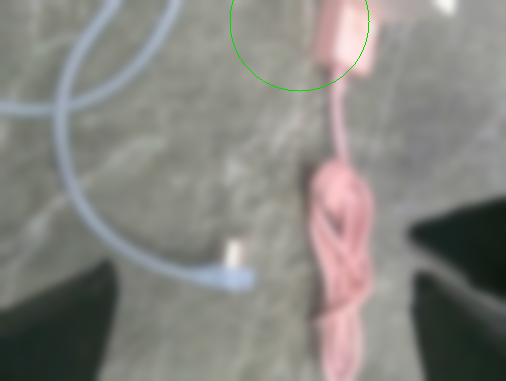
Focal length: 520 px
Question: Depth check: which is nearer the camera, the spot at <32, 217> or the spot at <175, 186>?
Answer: spot at <32, 217>

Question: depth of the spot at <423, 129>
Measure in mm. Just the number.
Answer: 517

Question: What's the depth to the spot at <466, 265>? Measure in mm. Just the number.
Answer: 293

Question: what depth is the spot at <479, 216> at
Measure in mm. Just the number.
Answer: 287

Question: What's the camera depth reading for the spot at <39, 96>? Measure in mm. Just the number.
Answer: 285

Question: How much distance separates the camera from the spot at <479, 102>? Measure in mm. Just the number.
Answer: 582

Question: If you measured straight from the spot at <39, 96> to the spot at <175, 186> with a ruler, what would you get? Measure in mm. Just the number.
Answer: 97

